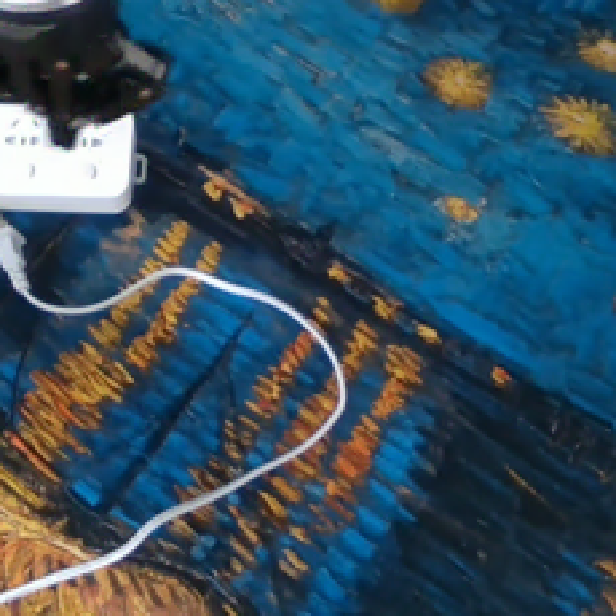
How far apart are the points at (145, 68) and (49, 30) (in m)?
0.070
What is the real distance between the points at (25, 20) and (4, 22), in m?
0.012
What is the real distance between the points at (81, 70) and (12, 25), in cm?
7.0
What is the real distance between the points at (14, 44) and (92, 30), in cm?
3.6
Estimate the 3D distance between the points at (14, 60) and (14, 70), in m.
0.014
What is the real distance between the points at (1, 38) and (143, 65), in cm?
7.8
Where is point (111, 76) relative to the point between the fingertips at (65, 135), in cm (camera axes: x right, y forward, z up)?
3.2, -5.4, 2.9
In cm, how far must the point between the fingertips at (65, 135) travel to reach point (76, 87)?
7.0
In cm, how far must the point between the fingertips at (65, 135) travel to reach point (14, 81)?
7.5
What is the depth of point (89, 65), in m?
0.614
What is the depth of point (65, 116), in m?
0.661
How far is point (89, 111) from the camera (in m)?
0.650
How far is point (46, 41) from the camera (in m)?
0.565
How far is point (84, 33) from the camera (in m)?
0.573
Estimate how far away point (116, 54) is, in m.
0.603
